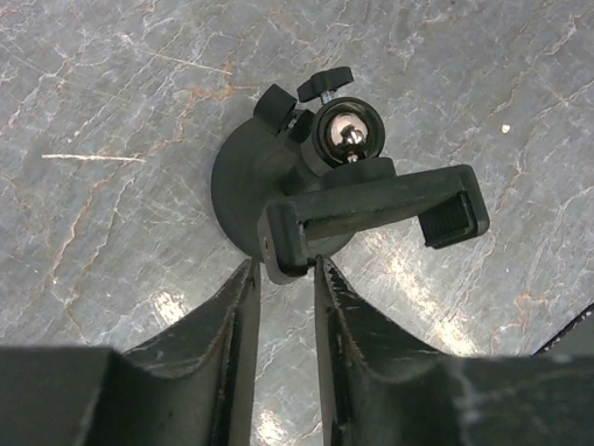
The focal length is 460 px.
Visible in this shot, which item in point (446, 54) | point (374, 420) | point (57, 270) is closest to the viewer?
point (374, 420)

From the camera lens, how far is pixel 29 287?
309 millimetres

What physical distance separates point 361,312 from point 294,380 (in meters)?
0.25

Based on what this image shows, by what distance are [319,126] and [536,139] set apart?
10.64 inches

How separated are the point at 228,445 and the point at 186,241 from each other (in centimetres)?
25.4

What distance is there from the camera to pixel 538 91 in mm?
361

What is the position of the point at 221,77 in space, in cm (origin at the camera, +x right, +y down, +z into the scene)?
(-5.5, -10.6, 33.0)

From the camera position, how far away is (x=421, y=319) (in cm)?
34.2

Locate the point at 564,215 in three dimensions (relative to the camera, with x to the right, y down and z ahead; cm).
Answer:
(21.0, -0.6, 35.9)

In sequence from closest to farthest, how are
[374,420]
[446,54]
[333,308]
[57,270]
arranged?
[374,420], [333,308], [57,270], [446,54]

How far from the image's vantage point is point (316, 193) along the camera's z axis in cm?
14.2

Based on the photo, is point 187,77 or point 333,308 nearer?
point 333,308

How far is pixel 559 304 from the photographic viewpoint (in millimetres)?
356

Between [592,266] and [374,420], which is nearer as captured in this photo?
[374,420]

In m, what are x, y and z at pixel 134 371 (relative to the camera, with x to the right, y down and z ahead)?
(-0.014, 0.013, 0.041)

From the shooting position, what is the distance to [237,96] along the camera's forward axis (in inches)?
13.04

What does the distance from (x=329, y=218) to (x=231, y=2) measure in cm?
25.7

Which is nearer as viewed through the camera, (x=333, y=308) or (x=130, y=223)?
(x=333, y=308)

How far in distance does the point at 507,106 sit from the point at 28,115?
35.5 cm

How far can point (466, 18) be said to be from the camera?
356mm

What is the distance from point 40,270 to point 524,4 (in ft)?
1.37

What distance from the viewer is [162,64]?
32.5 centimetres

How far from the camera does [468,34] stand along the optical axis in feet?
1.17
